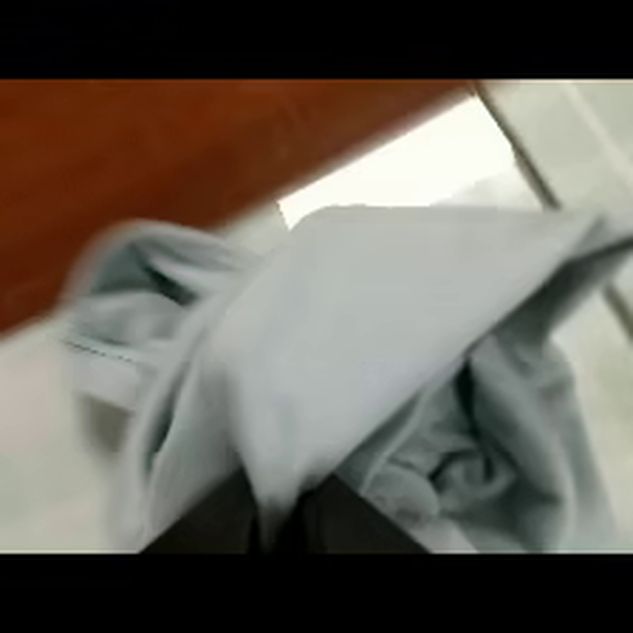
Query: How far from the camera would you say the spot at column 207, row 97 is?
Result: Close to 40.9 cm.
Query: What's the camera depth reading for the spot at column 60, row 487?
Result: About 31.2 cm from the camera.
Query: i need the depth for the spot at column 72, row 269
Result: That's 37.7 cm.
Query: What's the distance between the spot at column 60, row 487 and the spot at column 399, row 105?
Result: roughly 28.0 cm
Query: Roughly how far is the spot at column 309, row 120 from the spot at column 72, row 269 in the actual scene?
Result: They're about 16.6 cm apart.
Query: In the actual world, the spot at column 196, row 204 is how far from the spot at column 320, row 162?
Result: Around 7.6 cm, point to point.
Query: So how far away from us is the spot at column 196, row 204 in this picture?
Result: Estimated at 37.9 cm.
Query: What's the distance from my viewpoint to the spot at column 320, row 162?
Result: It's roughly 37.2 cm from the lens.
